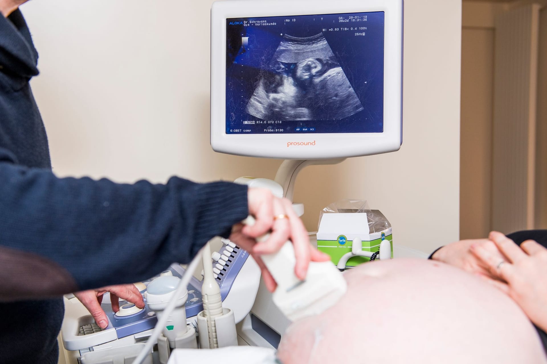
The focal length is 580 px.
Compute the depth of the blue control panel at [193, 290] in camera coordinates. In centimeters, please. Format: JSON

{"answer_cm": 109.0}

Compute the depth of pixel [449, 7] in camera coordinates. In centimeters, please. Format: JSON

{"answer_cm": 156.5}

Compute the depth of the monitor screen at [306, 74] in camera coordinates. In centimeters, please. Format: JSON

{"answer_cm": 113.4}

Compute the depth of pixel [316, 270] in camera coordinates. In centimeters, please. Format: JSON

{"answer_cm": 70.1}

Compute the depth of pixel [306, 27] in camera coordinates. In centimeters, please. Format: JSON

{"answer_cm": 113.4}

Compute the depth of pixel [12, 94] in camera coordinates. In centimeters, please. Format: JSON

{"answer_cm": 84.5}

